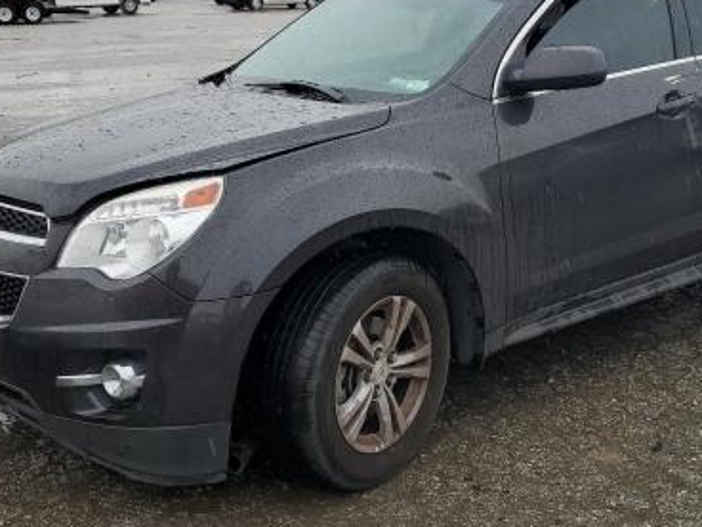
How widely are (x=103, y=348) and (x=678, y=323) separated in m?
3.00

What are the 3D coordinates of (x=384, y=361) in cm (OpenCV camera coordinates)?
(11, 32, 331)

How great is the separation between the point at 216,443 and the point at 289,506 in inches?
16.4

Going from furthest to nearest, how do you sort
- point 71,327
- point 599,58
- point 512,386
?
point 512,386
point 599,58
point 71,327

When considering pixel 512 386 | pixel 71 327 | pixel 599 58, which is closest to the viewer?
pixel 71 327

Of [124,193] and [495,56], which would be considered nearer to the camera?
[124,193]

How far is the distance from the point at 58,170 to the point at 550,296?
1819 mm

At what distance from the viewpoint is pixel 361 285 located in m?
3.15

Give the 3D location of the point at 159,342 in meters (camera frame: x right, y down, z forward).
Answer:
(-0.54, 0.22, 2.92)

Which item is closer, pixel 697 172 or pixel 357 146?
pixel 357 146

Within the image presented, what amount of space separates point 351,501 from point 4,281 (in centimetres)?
129

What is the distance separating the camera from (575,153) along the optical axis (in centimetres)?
371

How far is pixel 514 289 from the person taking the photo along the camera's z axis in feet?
11.9

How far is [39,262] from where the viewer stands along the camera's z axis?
3067mm

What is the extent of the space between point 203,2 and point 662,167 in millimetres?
53943

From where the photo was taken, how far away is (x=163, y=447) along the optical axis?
118 inches

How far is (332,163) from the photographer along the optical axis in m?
3.18

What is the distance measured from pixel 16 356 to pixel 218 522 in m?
0.80

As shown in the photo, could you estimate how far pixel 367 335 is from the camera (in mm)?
3270

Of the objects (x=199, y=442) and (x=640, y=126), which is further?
(x=640, y=126)

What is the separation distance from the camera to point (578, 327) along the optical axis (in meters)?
4.80

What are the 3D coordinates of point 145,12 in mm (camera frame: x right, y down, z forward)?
(-8414, -10347, 41779)

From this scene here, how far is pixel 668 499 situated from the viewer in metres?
3.26
